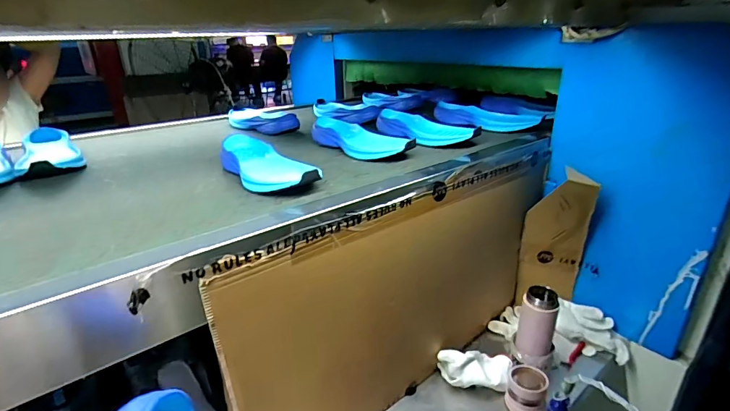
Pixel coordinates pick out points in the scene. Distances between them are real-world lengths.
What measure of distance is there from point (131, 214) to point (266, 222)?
8.05 inches

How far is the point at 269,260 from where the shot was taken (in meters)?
0.496

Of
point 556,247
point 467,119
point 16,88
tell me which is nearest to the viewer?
point 556,247

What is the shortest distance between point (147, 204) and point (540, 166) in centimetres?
76.4

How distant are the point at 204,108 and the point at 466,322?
1649 millimetres

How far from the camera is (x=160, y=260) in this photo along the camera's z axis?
42.3 cm

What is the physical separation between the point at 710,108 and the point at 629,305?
424 millimetres

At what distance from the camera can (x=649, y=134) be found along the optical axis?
2.468 ft

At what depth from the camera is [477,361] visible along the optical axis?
2.556ft

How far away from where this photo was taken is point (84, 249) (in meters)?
0.461

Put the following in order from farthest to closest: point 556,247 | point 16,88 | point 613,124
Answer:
point 16,88 > point 556,247 > point 613,124

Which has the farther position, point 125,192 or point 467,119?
point 467,119

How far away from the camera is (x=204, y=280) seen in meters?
0.453

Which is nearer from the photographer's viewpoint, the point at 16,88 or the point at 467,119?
the point at 467,119

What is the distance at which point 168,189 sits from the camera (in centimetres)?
64.2

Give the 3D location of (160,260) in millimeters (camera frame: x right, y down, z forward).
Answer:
(-215, 58, 423)

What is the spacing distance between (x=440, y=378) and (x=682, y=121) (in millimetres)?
651

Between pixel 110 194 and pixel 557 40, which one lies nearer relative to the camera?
pixel 110 194

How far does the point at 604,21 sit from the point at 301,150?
610mm

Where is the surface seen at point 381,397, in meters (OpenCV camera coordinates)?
(0.031, 0.349, 0.733)

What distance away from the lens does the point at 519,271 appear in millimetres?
964

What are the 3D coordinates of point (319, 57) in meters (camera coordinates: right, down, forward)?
(-0.168, -0.542, 1.480)

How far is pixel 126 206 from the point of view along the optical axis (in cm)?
58.3
